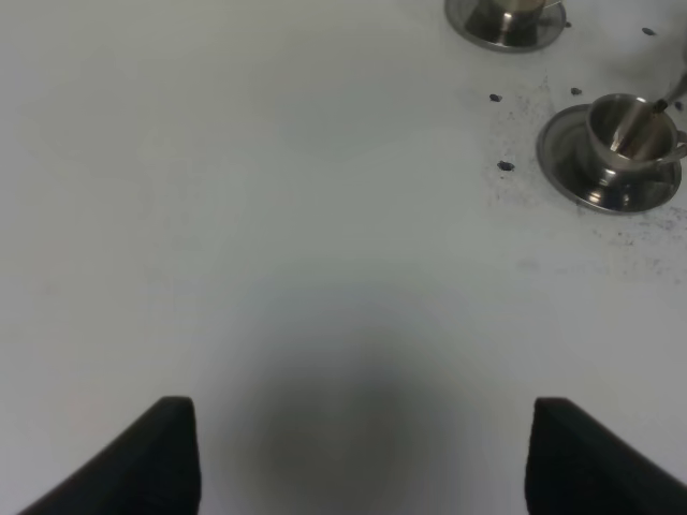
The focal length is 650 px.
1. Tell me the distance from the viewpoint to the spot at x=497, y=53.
Estimated at 0.497 meters.
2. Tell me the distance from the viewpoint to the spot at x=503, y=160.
Estimated at 0.441 meters.
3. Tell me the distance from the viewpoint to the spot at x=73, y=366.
Estimated at 0.347 meters.
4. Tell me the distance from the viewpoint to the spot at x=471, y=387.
Estimated at 0.354 meters.
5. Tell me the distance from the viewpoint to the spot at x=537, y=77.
Estimated at 0.485 meters.
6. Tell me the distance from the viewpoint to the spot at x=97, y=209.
Estimated at 0.401 meters.
